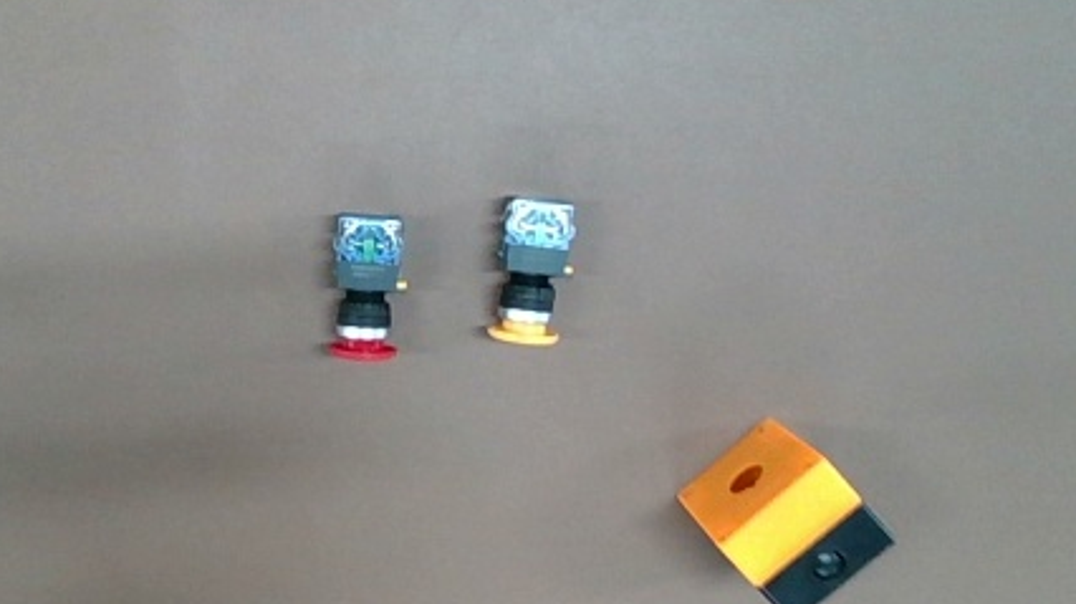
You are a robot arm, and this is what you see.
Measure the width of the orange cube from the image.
91 mm
